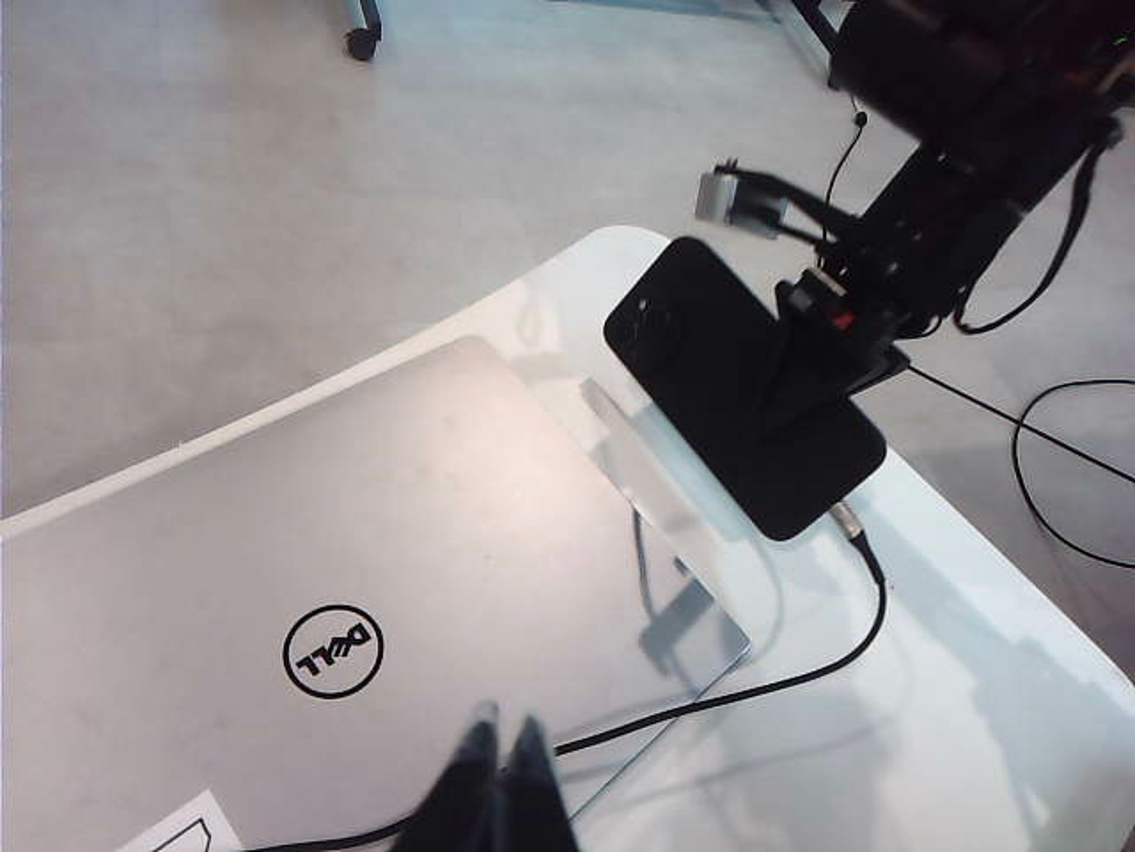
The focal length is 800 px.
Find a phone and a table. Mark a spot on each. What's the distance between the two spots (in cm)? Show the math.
Phone: at (690, 347), depth ≈ 44.3 cm
Table: at (956, 712), depth ≈ 42.5 cm
Difference in the image plane ≈ 23.7 cm
Depth difference = 44.3 − 42.5 = 1.8 cm
Straight-line distance = √(difference in the image plane² + depth difference²) = √(23.7² + 1.8²) = 23.8 cm
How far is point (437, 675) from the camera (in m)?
0.34
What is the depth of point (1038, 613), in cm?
47.6
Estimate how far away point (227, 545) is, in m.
0.35
